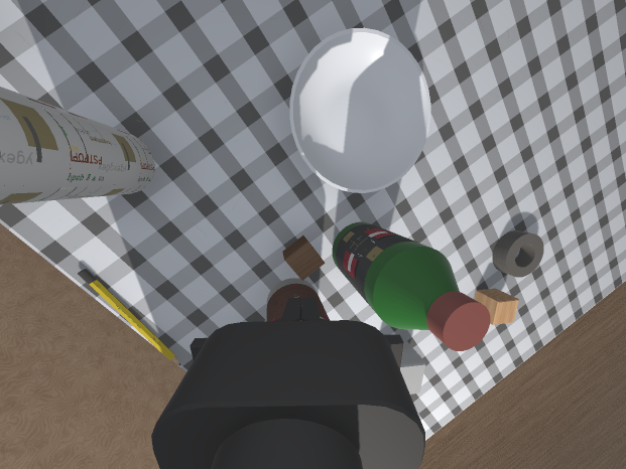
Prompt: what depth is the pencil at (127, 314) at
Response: 8.9 inches

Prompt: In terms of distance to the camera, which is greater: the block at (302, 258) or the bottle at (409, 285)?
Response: The block

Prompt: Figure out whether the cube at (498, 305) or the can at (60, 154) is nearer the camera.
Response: The can

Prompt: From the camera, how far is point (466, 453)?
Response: 69.3 inches

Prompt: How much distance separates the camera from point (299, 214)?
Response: 9.6 inches

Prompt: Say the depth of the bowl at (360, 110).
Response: 9.1 inches

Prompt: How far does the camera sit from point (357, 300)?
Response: 11.1 inches

